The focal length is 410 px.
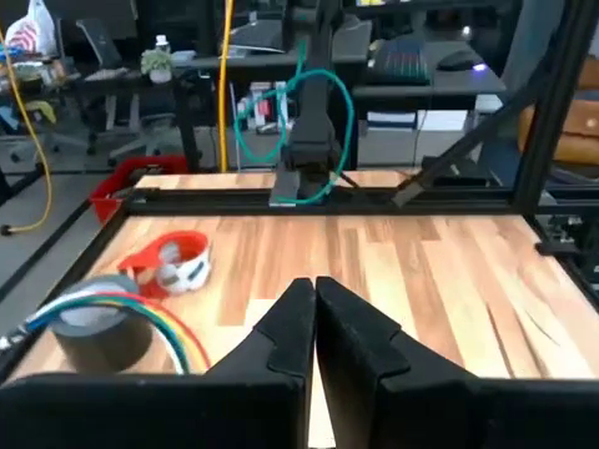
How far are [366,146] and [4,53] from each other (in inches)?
92.80

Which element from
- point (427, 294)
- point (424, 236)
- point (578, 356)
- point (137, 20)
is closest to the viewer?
point (578, 356)

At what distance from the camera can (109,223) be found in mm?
715

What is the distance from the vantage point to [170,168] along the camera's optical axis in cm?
257.2

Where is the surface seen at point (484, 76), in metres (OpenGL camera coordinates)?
(0.462, 0.370, -1.047)

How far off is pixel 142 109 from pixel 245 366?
10.245ft

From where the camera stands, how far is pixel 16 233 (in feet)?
7.377

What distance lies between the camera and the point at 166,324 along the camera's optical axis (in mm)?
443

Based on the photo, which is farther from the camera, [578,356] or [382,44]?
[382,44]

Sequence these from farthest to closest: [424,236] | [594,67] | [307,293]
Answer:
[594,67], [424,236], [307,293]

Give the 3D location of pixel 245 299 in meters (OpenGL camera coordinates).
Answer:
(-0.077, -0.107, -0.566)

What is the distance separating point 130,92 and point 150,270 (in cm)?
163.1

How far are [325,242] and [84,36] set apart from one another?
2.932 m

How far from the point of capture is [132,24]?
10.218 ft

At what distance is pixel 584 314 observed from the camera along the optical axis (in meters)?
0.527

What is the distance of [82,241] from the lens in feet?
7.168

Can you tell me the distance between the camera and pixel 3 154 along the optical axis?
323.2cm

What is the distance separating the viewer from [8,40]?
2.735 metres

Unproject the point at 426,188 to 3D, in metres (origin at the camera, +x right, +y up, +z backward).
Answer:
(0.239, 0.067, -0.786)

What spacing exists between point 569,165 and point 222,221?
52.45 inches

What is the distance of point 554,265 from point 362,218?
11.59 inches

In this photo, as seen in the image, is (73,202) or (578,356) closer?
(578,356)
